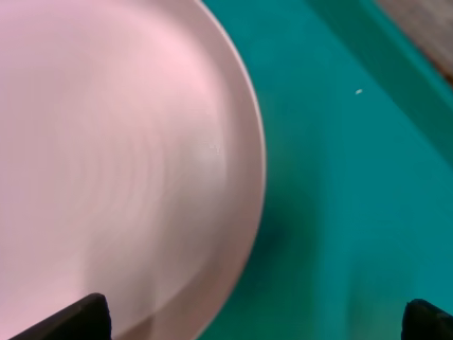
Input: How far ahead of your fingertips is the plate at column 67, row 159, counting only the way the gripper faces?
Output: 2.7 inches or so.
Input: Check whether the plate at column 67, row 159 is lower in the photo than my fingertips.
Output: No.
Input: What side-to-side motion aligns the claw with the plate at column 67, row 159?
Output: My estimate is 3.3 inches to the left.
